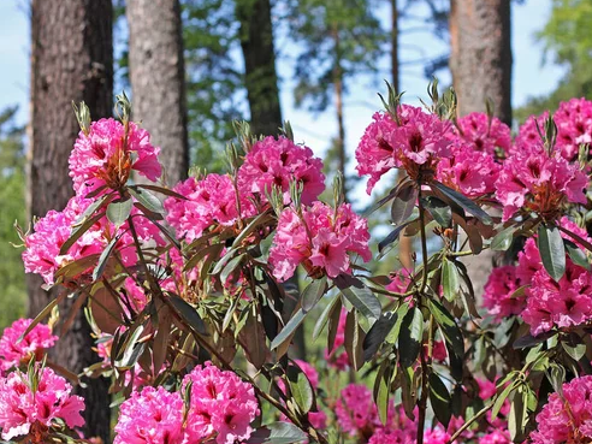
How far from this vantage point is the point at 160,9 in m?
5.22

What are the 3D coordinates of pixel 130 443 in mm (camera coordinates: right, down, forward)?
(-348, 465, 1873)

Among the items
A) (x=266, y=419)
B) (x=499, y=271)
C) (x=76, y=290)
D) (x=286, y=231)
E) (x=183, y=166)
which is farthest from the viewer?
(x=183, y=166)

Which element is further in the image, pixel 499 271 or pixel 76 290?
pixel 499 271

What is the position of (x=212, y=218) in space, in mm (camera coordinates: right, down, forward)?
(-220, -9, 2348)

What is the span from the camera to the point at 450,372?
8.24ft

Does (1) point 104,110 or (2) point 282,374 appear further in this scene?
(1) point 104,110

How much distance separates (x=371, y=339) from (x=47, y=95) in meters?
2.93

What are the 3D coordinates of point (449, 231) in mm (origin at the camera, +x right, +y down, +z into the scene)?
(400, 25, 2311)

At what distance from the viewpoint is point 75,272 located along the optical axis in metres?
2.10

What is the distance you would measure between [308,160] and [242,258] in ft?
0.94

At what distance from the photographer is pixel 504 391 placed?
2180 mm

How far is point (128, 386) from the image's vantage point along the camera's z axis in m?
2.41

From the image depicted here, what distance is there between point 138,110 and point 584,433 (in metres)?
3.74

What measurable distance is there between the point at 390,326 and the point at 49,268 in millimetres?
828

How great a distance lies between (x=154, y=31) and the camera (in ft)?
17.1

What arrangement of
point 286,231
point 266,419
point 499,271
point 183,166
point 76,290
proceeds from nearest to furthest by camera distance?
1. point 286,231
2. point 76,290
3. point 499,271
4. point 266,419
5. point 183,166

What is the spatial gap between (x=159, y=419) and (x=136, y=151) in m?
0.63

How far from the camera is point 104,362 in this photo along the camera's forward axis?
9.04ft

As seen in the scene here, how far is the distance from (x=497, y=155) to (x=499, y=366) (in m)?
0.83

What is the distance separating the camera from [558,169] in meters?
2.05

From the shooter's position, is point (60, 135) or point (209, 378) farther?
point (60, 135)

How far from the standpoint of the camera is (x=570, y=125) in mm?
3203
